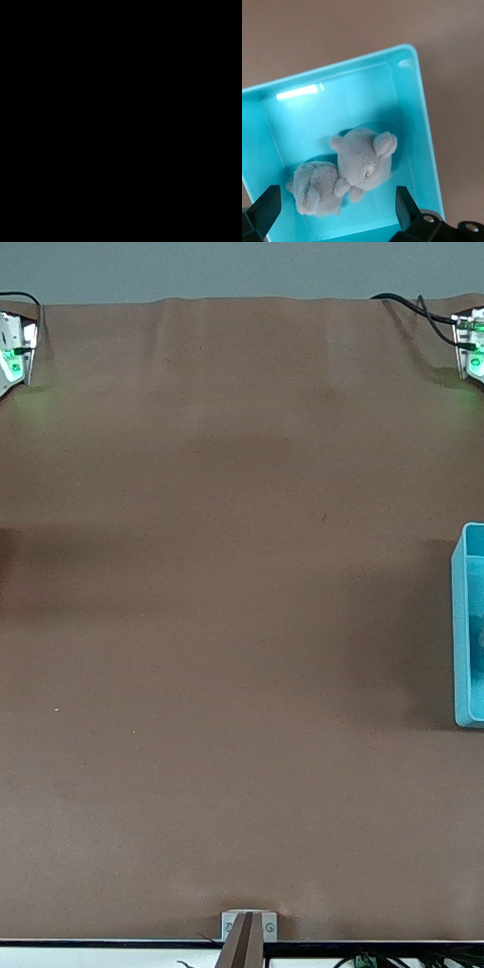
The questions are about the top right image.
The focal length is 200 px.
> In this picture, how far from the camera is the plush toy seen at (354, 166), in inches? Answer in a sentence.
The plush toy seen at (354, 166) is at a depth of 10.7 inches.
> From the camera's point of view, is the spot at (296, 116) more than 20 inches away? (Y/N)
N
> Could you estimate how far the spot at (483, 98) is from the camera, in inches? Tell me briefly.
The camera depth at the spot at (483, 98) is 13.4 inches.
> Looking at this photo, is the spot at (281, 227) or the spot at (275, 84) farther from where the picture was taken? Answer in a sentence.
Between the spot at (281, 227) and the spot at (275, 84), the greater distance from the camera belongs to the spot at (281, 227).
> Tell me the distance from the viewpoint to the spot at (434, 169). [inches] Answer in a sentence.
In this image, the depth of the spot at (434, 169) is roughly 10.0 inches.
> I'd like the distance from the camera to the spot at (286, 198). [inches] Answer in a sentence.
The distance between the lens and the spot at (286, 198) is 12.8 inches.
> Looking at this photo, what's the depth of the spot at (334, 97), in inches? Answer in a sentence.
The distance from the camera to the spot at (334, 97) is 12.7 inches.
